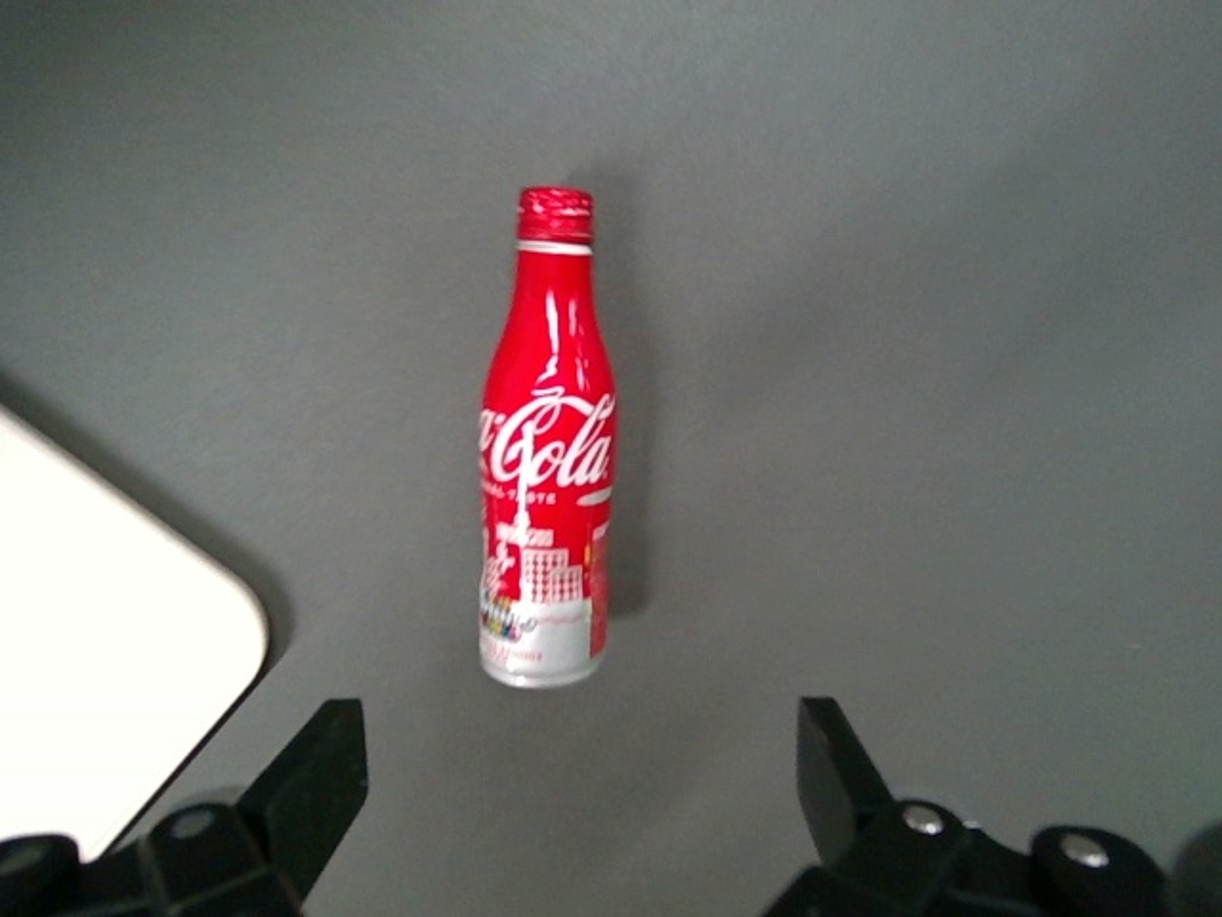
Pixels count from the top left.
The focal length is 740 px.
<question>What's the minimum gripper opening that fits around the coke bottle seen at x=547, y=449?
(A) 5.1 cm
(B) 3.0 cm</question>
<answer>(A)</answer>
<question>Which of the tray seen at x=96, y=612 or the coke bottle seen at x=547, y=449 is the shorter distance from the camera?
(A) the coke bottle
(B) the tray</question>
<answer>(A)</answer>
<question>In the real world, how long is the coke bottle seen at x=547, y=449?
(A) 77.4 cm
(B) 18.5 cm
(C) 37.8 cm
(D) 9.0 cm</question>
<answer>(B)</answer>
